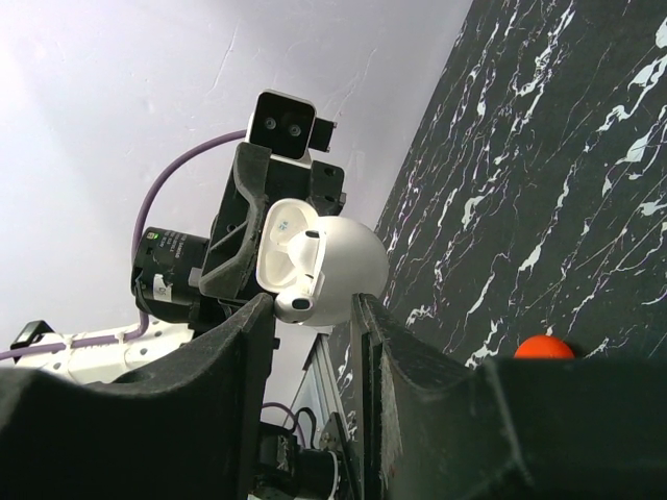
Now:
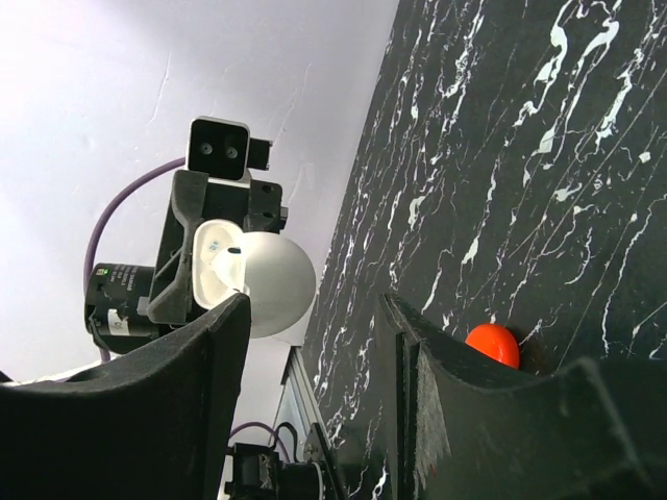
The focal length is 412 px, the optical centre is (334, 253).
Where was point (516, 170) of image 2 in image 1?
[595, 177]
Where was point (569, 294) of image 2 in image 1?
[646, 315]
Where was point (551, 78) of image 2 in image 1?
[651, 82]
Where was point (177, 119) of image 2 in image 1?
[236, 92]
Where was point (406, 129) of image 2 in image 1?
[470, 126]
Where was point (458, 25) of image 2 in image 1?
[542, 20]
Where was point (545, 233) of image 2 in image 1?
[623, 248]
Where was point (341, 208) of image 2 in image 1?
[387, 201]
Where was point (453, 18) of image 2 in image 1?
[538, 12]
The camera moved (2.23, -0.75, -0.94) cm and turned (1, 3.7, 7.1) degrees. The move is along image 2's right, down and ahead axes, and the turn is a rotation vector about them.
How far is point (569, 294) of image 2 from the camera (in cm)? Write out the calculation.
In image 1: (646, 315)
Lens distortion: small
Corrected for the turn = (646, 315) rotated by (-1, -3.7, -7.1) degrees = (612, 284)
Parallax in x = 612 − 569 = 43 px
Pixels from centre = 612 − 334 = 278 px
Depth = (focal length × move right − pixels from centre × move ahead) ÷ parallax = (412 × 2.23 − 278 × (-0.94)) ÷ 43 = (918.76 − (-261.32)) ÷ 43 = 1180.08 ÷ 43 = 27.4 cm
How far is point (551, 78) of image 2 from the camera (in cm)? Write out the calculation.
In image 1: (651, 82)
Lens distortion: small
Corrected for the turn = (651, 82) rotated by (-1, -3.7, -7.1) degrees = (587, 63)
Parallax in x = 587 − 551 = 36 px
Pixels from centre = 587 − 334 = 253 px
Depth = (focal length × move right − pixels from centre × move ahead) ÷ parallax = (412 × 2.23 − 253 × (-0.94)) ÷ 36 = (918.76 − (-237.82)) ÷ 36 = 1156.58 ÷ 36 = 32.1 cm
